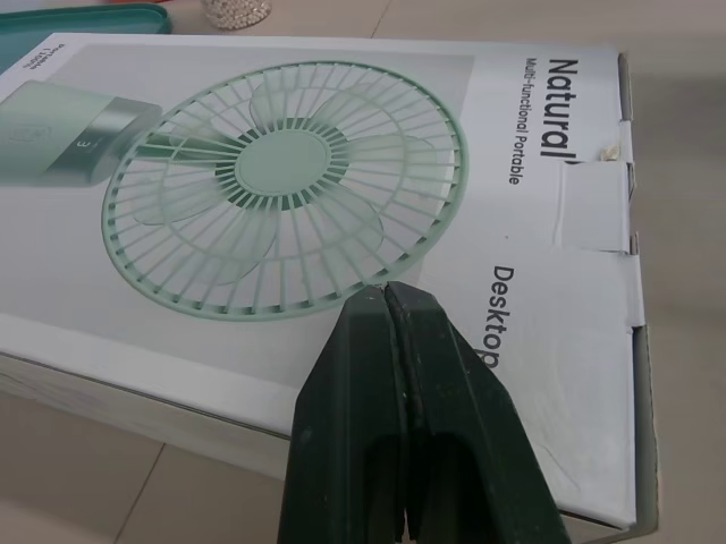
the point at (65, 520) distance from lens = 0.171 metres
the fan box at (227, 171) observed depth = 0.148 metres
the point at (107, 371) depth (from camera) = 0.110 metres
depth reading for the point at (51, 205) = 0.148 metres
